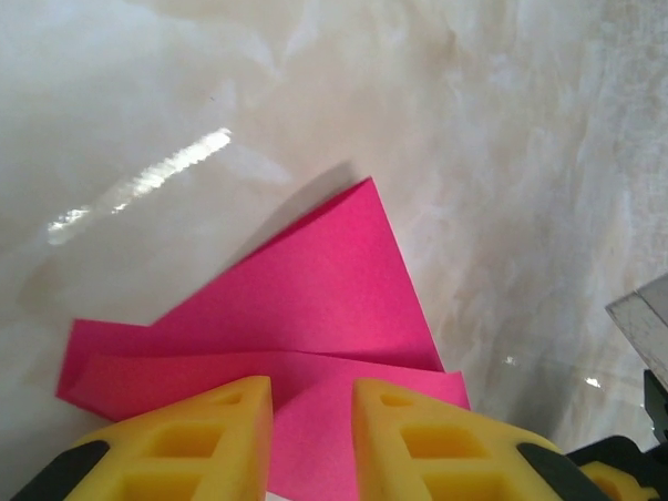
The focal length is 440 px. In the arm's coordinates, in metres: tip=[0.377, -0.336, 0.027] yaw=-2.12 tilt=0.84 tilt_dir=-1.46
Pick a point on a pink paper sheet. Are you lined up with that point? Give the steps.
Pink paper sheet: pixel (117, 387)
Going straight down, the gripper lands at: (283, 386)
Gap right in the picture ≈ -0.037 m
Gap up in the picture ≈ 0.008 m
Picture right, in the arm's axes = (cos(yaw), sin(yaw)) = (cos(-2.12), sin(-2.12)) = (-0.522, -0.853)
Picture up, in the arm's axes = (-sin(yaw), cos(yaw)) = (0.853, -0.522)
Move = gap right × picture right + gap up × picture up = -0.037 × (-0.522, -0.853) + 0.008 × (0.853, -0.522) = (0.026, 0.027) m
Goal = tip + move = (0.377, -0.336) + (0.026, 0.027) = (0.403, -0.309) m
Length of the move = √(0.026² + 0.027²) = 0.037 m
Lined up (within 0.02 m)? 0.037 ≥ 0.02, so no
